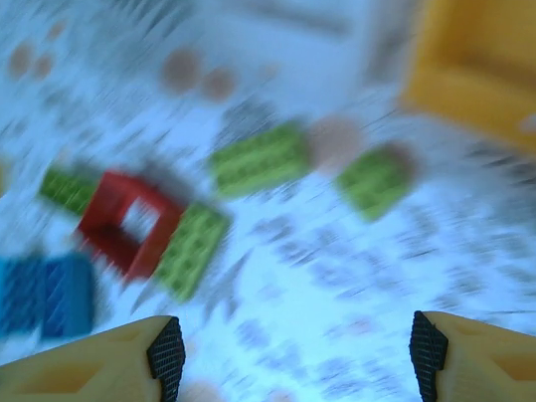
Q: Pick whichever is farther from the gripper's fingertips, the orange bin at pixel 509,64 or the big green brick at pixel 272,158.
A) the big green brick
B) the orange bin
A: B
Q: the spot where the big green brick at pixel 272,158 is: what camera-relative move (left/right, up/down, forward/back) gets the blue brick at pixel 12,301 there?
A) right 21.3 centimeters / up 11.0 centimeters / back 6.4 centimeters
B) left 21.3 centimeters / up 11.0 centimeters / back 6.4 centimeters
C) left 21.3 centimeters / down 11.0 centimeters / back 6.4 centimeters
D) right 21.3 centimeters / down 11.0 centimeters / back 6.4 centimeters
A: A
